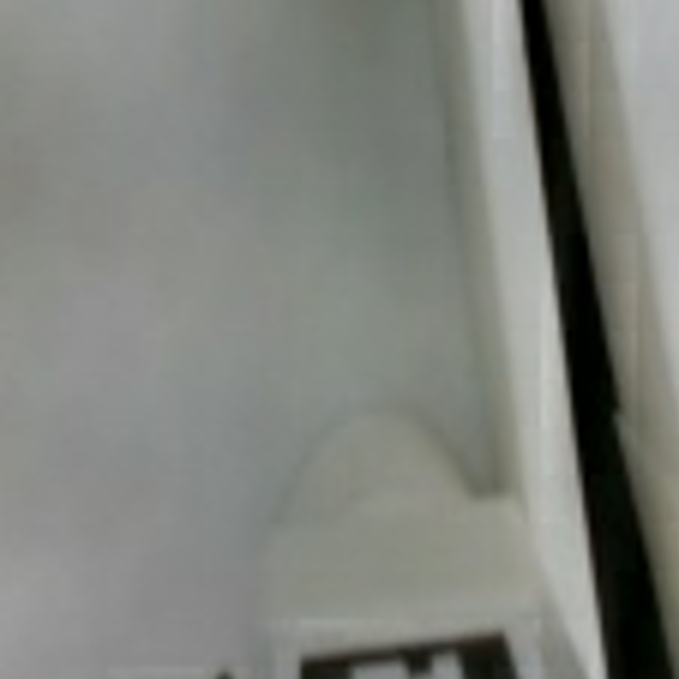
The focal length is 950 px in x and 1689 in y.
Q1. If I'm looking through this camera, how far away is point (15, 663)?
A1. About 14.3 cm

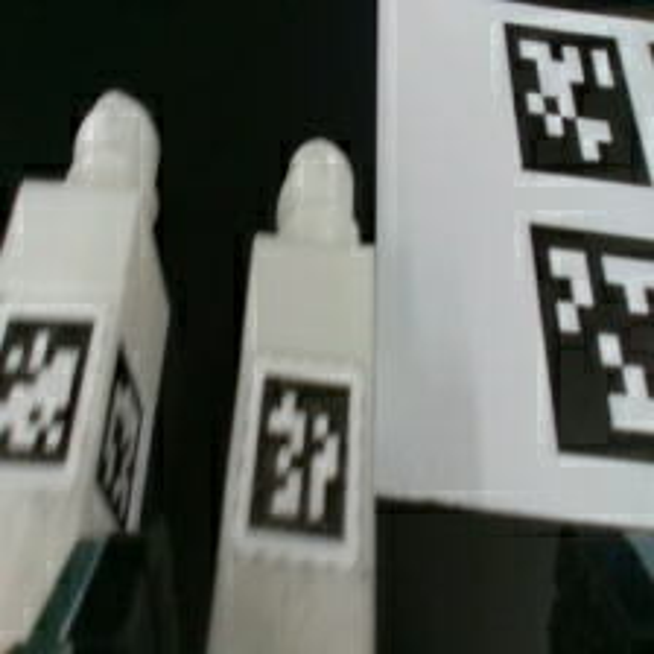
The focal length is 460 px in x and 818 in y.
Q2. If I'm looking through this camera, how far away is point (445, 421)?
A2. About 13.4 cm

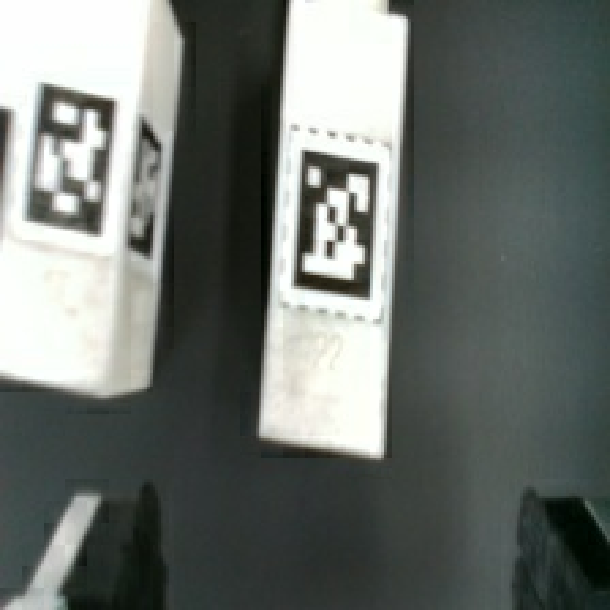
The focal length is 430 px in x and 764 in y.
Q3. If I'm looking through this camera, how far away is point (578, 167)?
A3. About 14.4 cm

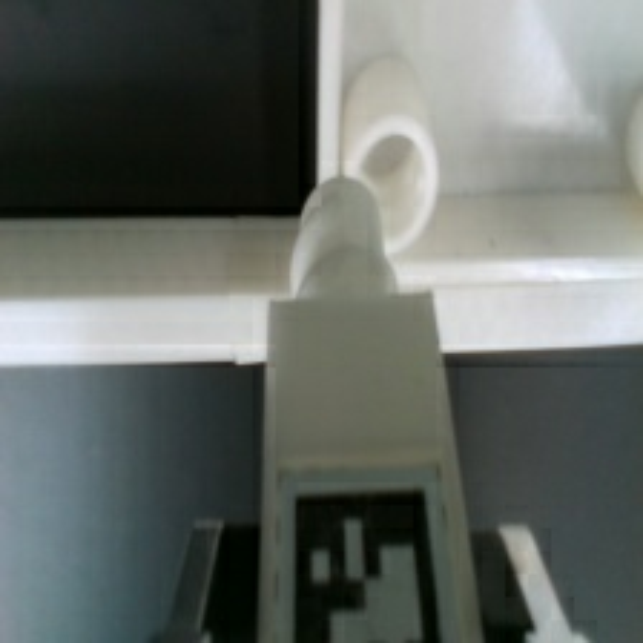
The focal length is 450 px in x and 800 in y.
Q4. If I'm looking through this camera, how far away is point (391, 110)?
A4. About 15.5 cm

